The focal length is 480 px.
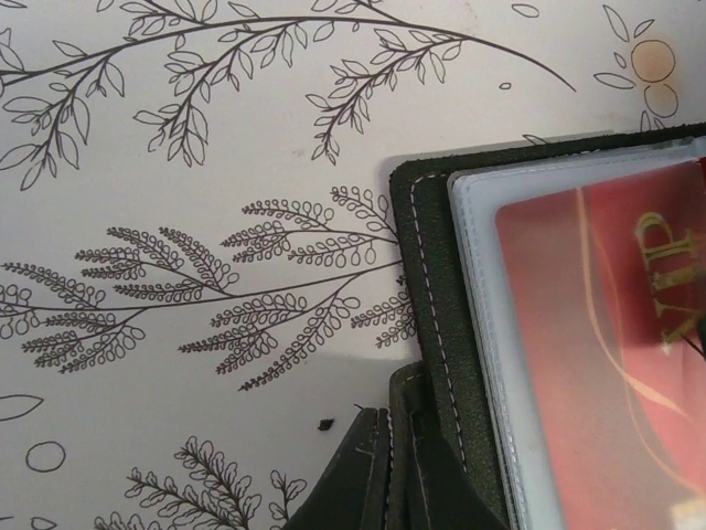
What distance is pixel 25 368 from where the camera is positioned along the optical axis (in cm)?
9.1

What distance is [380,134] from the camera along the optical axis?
10.3 centimetres

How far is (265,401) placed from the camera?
3.79 inches

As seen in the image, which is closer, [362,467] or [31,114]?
[362,467]

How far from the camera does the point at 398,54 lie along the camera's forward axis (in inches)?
4.10

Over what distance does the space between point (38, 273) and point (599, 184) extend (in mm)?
111

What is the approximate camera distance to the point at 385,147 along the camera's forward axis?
0.10m

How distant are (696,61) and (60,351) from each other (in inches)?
6.25

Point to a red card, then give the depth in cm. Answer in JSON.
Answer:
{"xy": [601, 332], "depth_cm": 9.4}

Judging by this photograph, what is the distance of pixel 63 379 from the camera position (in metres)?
0.09

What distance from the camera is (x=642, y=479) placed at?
9.4cm

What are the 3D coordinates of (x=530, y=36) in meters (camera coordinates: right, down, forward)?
(0.042, -0.053, 0.109)

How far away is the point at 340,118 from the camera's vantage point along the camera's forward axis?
10.2 cm

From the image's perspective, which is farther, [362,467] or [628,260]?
[628,260]

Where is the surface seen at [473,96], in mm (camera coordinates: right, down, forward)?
(27, -38, 106)

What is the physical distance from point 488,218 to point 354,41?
0.05 meters

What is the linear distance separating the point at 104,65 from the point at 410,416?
0.293 feet

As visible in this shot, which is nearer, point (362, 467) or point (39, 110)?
point (362, 467)
